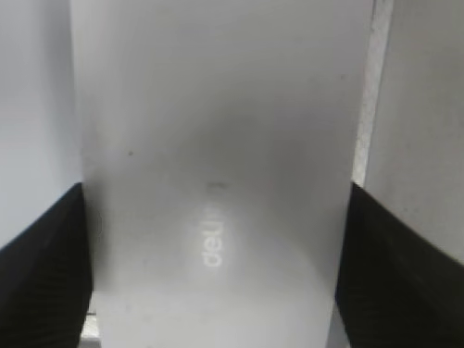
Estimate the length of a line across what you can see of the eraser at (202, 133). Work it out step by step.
Actual size ≈ 6.0 cm
Edge pixels: (82, 133), (356, 133)
Size in pixels = 356 − 82 = 274 px
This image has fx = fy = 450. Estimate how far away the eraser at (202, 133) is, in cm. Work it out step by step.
Distance = focal length × actual size / size in pixels = 450 × 6.0 / 274 = 9.9 cm
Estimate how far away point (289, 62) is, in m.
0.093
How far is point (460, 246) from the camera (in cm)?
15.6
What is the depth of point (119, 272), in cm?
11.0
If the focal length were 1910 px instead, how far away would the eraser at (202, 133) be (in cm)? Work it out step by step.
Distance = focal length × actual size / size in pixels = 1910 × 6.0 / 274 = 41.8 cm
